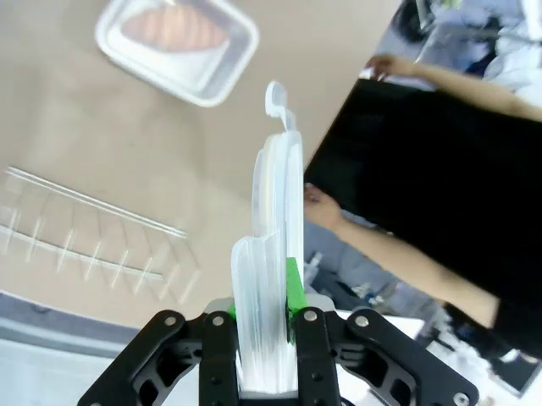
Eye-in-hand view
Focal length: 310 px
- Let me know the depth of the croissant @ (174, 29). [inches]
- about 12.7 in
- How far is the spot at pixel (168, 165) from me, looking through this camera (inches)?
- about 17.2 in
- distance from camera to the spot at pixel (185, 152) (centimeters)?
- about 44.4 cm
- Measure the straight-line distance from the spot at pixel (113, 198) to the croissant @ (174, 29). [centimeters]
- about 24.8 cm
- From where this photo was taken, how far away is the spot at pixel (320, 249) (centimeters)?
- about 214.6 cm
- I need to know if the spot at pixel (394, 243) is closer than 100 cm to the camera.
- yes
